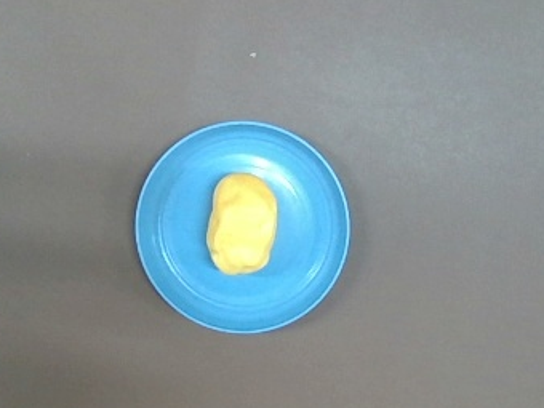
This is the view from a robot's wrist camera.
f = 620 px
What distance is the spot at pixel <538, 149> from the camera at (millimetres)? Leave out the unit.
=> 575
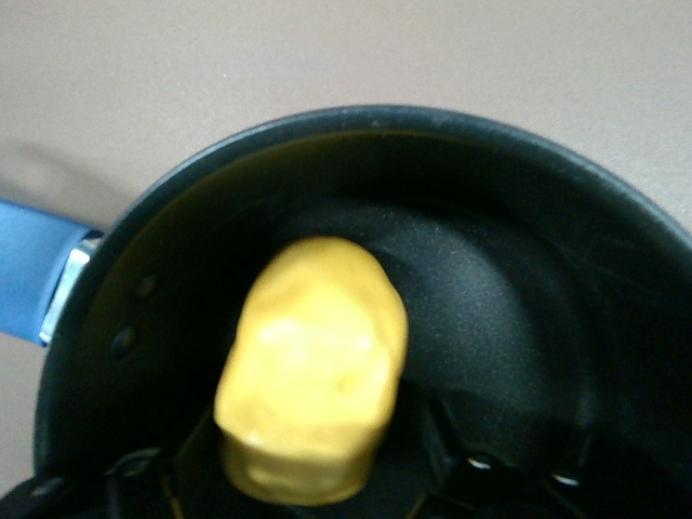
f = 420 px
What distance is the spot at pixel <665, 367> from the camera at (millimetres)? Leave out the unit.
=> 112
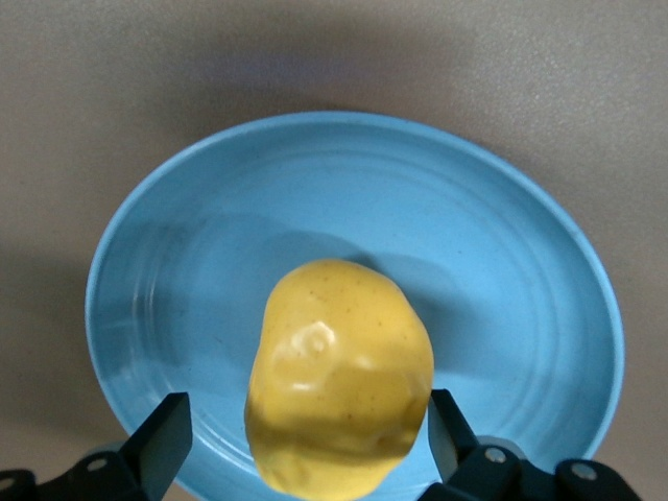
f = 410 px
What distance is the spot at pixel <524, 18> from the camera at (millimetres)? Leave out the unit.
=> 117
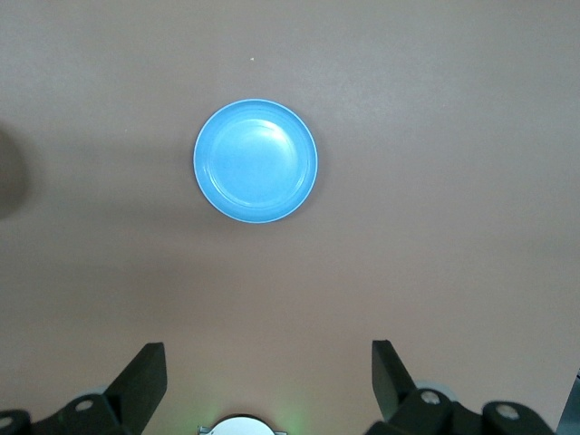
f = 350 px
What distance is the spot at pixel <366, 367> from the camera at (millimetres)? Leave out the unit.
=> 694
